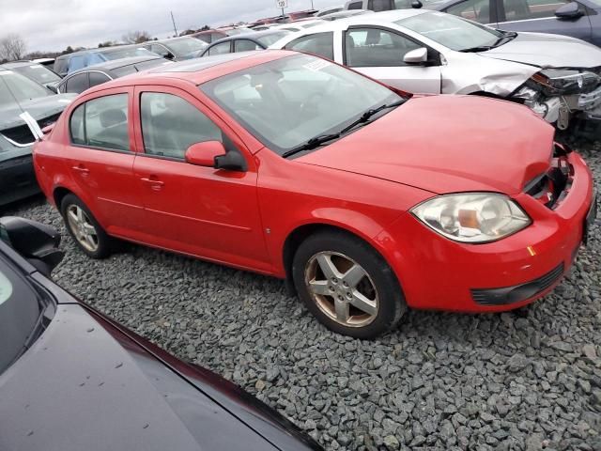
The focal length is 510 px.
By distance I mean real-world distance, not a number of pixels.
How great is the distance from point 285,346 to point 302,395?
42 centimetres

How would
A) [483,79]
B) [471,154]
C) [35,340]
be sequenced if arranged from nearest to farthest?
[35,340] → [471,154] → [483,79]

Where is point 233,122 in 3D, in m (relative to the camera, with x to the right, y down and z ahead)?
(-0.39, -0.60, 2.96)

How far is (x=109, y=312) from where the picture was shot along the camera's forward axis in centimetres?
373

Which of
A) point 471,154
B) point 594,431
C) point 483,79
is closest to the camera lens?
point 594,431

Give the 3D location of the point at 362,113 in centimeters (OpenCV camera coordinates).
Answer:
(41, -73, 332)

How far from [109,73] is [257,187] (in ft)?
25.1

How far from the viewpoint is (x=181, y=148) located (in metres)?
3.28

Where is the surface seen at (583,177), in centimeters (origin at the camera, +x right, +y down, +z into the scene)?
(158, -27, 285)

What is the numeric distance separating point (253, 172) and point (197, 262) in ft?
4.90

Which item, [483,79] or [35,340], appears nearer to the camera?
[35,340]

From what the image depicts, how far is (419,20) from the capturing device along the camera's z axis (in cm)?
575

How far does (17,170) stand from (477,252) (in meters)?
5.74

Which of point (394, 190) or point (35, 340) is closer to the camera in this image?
point (35, 340)

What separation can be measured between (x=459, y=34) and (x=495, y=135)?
10.9ft

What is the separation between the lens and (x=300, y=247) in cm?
283

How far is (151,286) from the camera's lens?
12.9 feet

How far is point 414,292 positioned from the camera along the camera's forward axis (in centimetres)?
250

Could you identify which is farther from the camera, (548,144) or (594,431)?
(548,144)

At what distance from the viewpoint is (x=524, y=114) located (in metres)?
3.19

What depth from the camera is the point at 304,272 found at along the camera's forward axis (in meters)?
2.88

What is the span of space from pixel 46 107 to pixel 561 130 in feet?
21.0

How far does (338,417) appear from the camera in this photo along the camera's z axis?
2383mm
